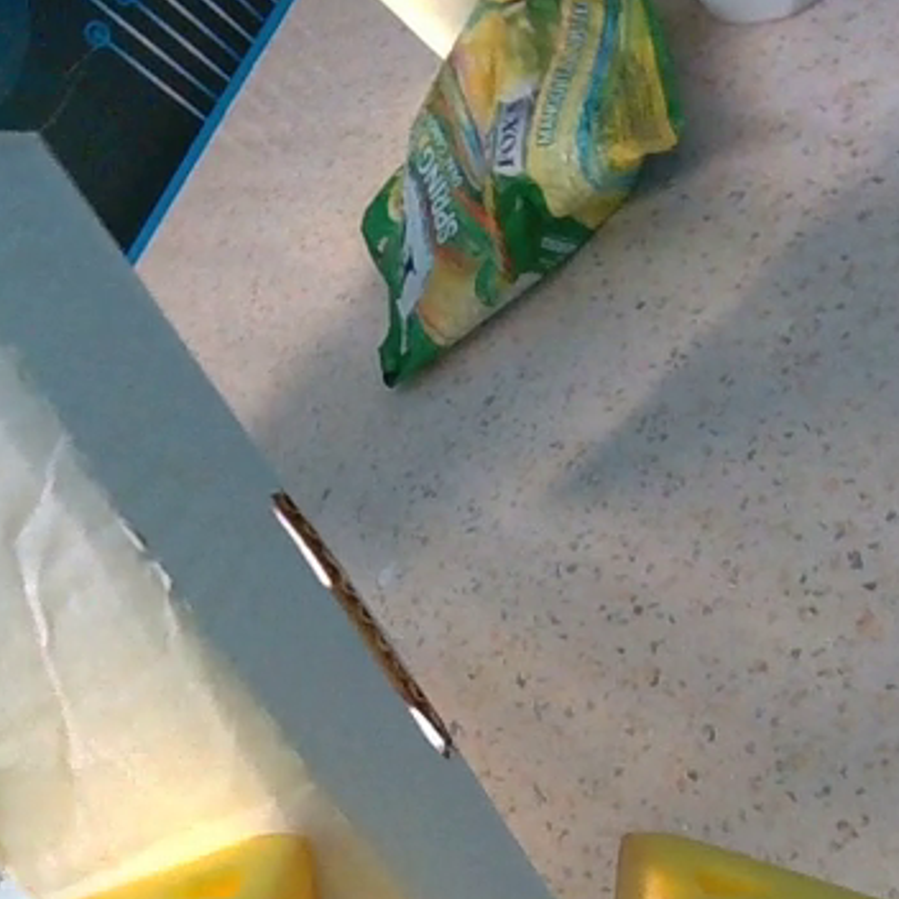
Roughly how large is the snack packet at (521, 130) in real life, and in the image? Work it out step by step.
Physical size: about 14.4 cm
Opposite edges: (381, 271), (650, 2)
Apparent size = sqrt((650 - 381)^2 + (271 - 2)^2) = 380 px
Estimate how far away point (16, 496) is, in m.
0.082
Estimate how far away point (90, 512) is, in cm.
8.2
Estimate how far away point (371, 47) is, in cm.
58.1
